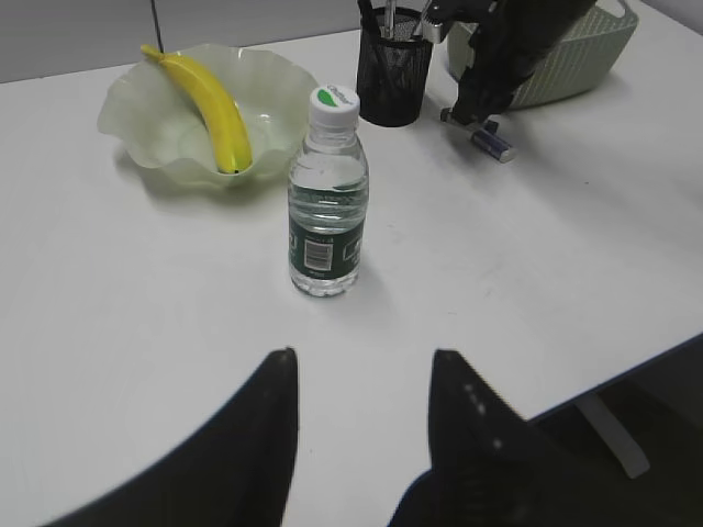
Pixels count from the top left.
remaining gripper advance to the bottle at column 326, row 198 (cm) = 24.5
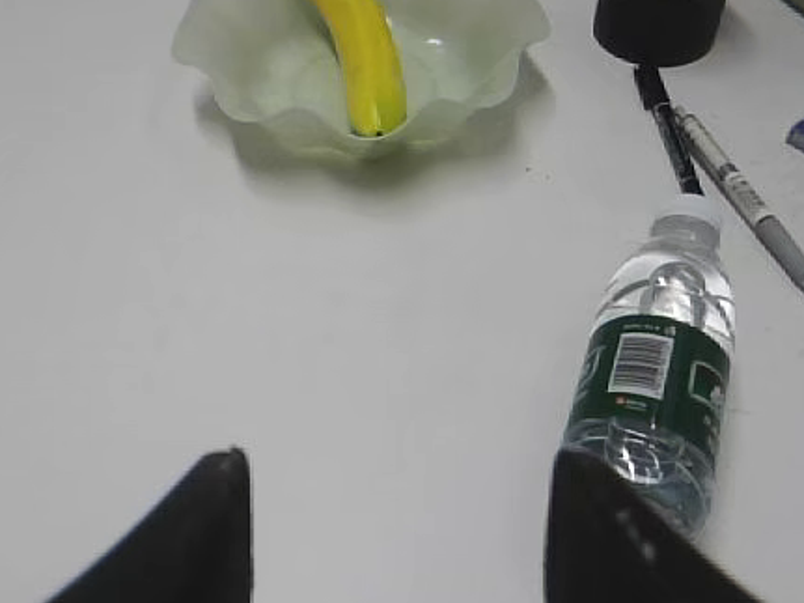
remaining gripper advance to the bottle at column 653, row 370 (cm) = 22.1
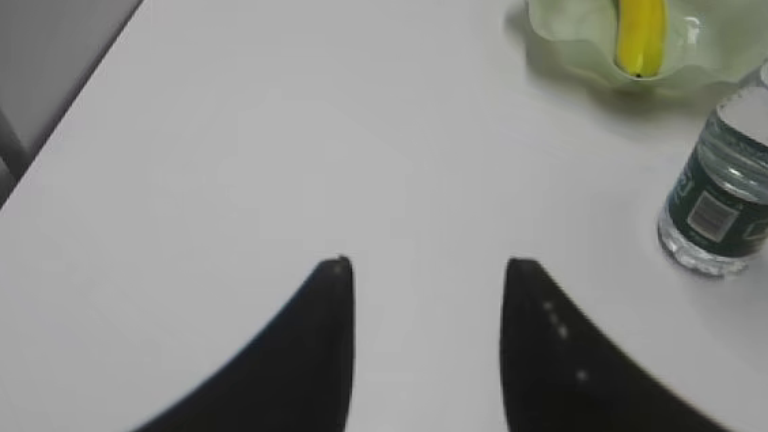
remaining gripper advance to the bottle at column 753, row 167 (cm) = 21.0
